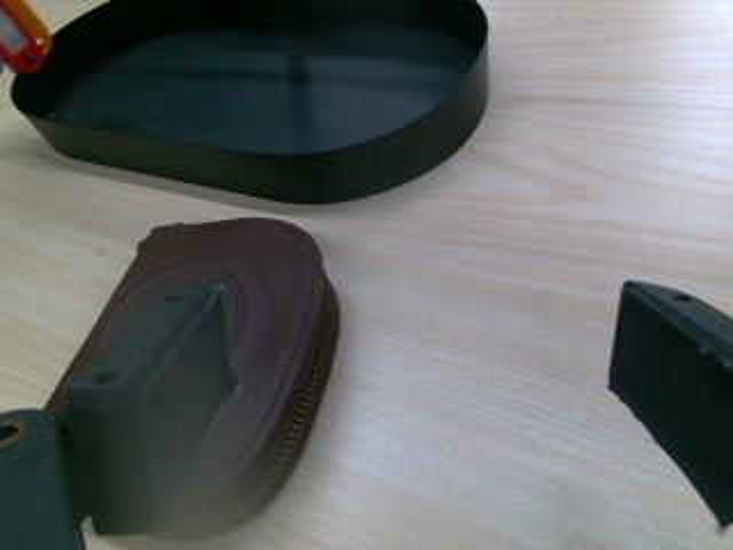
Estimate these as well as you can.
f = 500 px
<question>Taking depth into account, what's the distance between pixel (241, 321) and pixel (115, 124) (centimeters)? Answer in JSON.</question>
<answer>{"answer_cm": 21.4}</answer>
<question>Is pixel (115, 397) in excess of 4 centimeters from the lens? Answer in JSON.</question>
<answer>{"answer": true}</answer>
<question>Estimate depth: pixel (676, 202). Answer in centimeters. Answer in JSON.</question>
<answer>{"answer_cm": 18.8}</answer>
<question>Depth estimate for pixel (241, 321), please. Answer in centimeters. Answer in JSON.</question>
<answer>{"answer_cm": 16.2}</answer>
<question>How far back from the lens is pixel (21, 338) (centimeters)? Answer in JSON.</question>
<answer>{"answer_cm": 21.6}</answer>
<question>How far is pixel (475, 523) from me, looking through this camera (centimeters)? Answer in JSON.</question>
<answer>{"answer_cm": 13.8}</answer>
<question>What's the camera depth reading for pixel (154, 223) (centimeters)? Answer in JSON.</question>
<answer>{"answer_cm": 24.3}</answer>
<question>Tell me how far into the scene pixel (115, 124) sits, measured from the camera. Answer in centimeters. Answer in JSON.</question>
<answer>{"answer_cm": 30.8}</answer>
